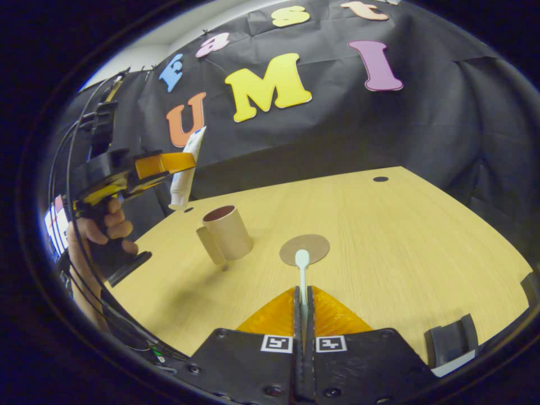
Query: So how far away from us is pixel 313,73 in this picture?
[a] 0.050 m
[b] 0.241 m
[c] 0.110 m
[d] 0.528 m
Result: d
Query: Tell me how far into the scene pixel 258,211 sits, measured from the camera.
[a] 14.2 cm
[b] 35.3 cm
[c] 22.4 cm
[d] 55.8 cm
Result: d
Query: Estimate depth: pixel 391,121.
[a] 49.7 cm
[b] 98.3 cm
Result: a
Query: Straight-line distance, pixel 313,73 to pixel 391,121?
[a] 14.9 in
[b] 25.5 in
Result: a
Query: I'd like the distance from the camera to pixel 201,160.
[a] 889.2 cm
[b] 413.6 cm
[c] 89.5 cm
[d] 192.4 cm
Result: c
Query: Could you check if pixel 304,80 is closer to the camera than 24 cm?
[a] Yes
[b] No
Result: b
